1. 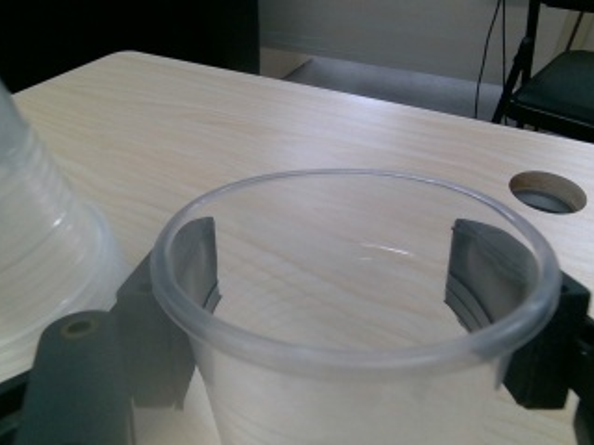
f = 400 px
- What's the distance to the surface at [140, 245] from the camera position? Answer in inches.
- About 11 in
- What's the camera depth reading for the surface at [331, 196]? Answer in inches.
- About 6 in
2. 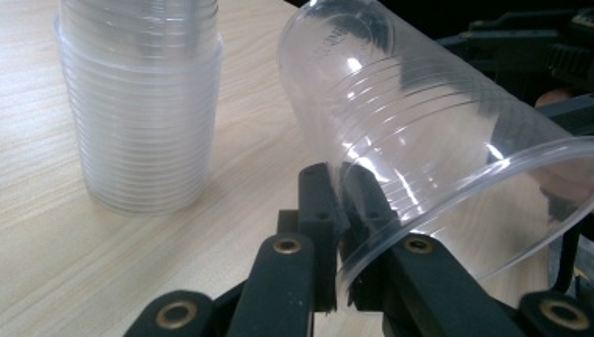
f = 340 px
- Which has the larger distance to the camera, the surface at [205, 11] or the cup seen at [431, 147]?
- The surface at [205, 11]
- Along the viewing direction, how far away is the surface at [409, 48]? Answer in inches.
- About 4 in
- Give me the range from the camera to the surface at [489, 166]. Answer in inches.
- About 3 in
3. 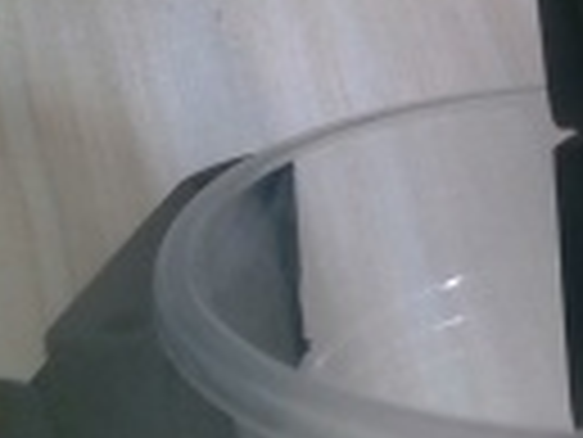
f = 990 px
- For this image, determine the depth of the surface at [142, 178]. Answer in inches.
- About 7 in
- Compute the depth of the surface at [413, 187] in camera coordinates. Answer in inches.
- About 5 in
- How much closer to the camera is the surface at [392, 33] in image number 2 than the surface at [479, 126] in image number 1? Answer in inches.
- 9 in
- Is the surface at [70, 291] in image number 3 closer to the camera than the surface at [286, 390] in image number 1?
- No
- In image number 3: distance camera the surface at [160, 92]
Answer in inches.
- About 8 in
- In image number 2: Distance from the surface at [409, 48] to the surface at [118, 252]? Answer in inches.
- About 7 in
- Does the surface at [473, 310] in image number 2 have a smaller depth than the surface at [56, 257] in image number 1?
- Yes
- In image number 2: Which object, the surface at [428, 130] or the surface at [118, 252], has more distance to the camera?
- The surface at [118, 252]
